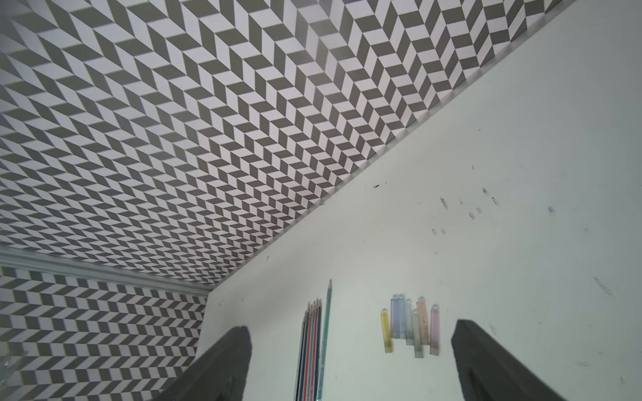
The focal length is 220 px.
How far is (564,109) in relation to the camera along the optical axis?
27.1 centimetres

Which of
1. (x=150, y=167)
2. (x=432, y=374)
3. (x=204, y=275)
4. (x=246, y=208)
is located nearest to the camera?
(x=432, y=374)

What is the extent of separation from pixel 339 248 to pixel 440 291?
7.62 inches

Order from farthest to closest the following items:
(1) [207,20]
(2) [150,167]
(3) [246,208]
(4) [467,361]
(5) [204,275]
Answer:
(5) [204,275] > (3) [246,208] > (2) [150,167] > (1) [207,20] > (4) [467,361]

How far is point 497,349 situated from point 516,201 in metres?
0.266

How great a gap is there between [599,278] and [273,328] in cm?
48.4

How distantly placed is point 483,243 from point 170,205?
59.3 cm

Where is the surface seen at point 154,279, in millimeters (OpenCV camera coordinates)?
(-565, 198, 685)

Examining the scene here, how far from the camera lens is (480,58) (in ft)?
1.216

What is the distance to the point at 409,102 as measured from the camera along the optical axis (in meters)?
0.409

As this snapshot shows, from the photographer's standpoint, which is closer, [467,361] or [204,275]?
[467,361]

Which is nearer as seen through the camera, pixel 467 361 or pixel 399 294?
pixel 467 361

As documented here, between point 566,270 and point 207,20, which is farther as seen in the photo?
point 207,20

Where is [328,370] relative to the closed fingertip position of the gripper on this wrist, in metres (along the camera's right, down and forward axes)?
(-0.016, 0.179, 0.249)

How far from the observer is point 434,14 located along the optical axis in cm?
32.2

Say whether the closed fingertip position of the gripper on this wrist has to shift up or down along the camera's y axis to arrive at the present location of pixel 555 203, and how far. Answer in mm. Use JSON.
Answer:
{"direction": "up", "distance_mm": 59}

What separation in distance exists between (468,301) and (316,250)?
0.937 feet

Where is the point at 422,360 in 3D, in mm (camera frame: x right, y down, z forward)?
(100, 167, 267)

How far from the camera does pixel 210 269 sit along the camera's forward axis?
70.2 cm

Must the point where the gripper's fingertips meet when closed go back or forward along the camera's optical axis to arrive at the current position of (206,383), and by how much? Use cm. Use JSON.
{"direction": "back", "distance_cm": 2.2}

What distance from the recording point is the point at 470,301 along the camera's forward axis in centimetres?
25.9

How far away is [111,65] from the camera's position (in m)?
0.303

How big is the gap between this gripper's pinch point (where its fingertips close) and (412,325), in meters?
0.234

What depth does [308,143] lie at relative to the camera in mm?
442

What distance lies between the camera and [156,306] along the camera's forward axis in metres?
0.672

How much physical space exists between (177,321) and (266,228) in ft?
1.383

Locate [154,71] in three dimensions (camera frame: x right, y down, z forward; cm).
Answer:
(-25.9, -18.3, 31.6)
